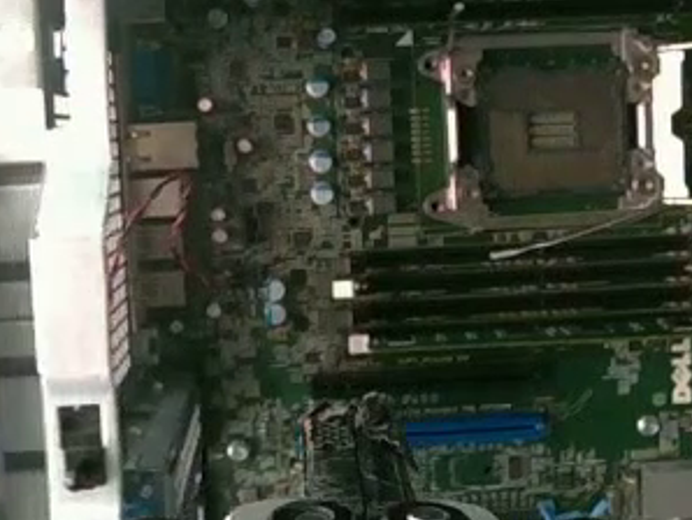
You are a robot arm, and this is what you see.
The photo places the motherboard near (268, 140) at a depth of 353 mm.
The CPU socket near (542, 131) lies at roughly 359 mm from the camera.
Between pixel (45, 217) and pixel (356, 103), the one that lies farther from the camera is pixel (356, 103).
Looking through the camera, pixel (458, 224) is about 361 mm away.
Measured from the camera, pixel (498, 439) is 371 mm away.
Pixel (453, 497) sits 376 mm from the camera.
